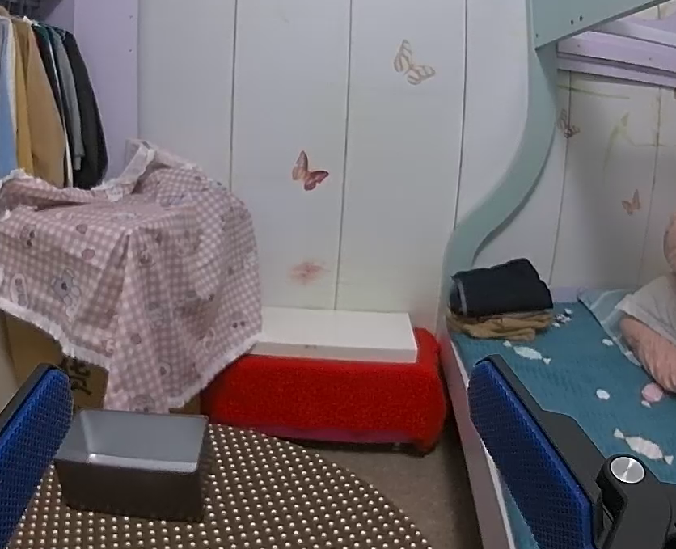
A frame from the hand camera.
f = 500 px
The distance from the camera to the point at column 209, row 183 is 1.54 m.
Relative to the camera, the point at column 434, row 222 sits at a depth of 1.75 m.
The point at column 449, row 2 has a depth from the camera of 1.52 m.
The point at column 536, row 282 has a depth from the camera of 1.55 m.
